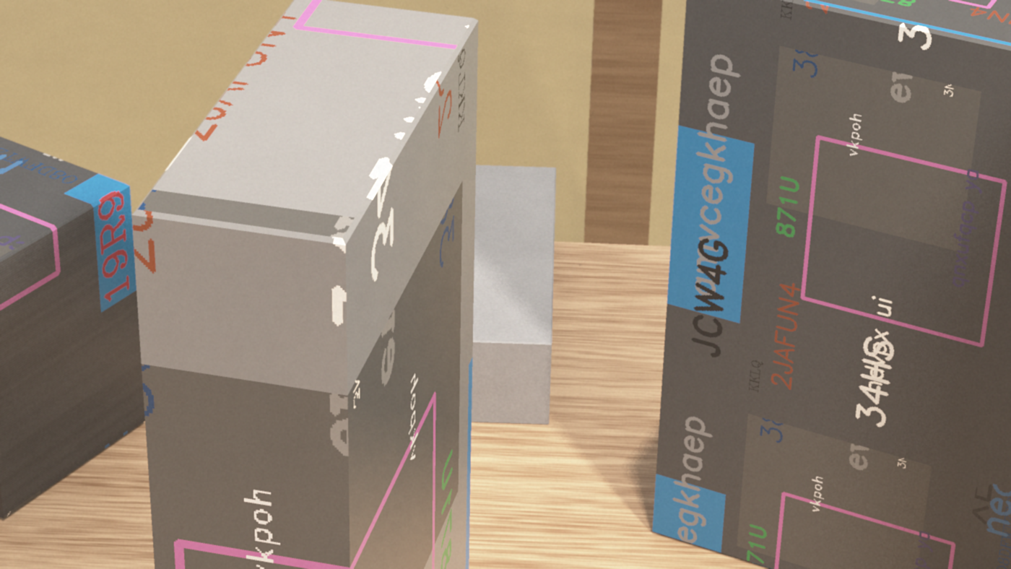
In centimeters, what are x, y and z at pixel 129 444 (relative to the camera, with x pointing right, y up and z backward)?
(-10.5, -4.5, -70.2)

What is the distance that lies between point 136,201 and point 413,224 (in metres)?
2.06

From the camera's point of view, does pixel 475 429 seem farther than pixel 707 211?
Yes

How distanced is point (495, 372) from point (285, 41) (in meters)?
0.22

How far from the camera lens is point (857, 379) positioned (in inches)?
24.32

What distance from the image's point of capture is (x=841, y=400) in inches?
24.52

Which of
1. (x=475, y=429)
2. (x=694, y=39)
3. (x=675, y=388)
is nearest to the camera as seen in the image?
(x=694, y=39)

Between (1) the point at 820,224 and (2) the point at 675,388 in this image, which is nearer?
(1) the point at 820,224

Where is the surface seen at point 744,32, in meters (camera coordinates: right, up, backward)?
(0.056, 0.059, -0.587)

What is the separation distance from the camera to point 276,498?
1.518ft

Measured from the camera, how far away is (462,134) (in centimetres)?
51.0

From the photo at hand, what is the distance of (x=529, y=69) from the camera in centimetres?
277.8

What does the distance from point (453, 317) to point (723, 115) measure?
109 millimetres

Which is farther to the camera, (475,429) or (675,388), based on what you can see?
(475,429)

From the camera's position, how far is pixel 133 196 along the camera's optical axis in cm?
251.5

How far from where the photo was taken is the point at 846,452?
24.79 inches

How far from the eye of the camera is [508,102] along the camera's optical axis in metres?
2.71

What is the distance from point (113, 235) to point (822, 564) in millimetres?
207

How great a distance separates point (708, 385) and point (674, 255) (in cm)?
3.7

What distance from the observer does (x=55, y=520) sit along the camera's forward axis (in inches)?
26.39

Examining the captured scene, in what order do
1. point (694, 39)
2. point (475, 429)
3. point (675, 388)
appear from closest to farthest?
1. point (694, 39)
2. point (675, 388)
3. point (475, 429)

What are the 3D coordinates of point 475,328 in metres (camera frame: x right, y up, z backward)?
(-0.008, -0.013, -0.705)
